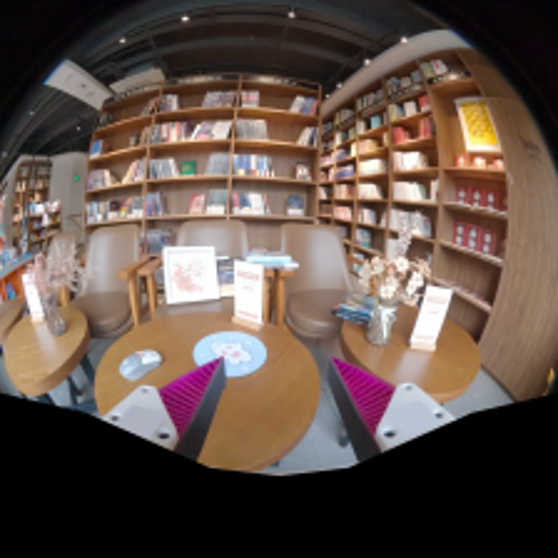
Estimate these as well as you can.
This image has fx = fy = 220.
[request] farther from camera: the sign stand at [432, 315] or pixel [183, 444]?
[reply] The sign stand at [432, 315]
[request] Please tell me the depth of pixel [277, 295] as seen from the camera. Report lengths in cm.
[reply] 107.2 cm
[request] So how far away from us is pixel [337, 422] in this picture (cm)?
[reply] 108.2 cm
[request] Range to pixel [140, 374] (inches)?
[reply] 16.1 in
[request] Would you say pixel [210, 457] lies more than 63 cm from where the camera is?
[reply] No
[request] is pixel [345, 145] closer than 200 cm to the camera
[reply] No
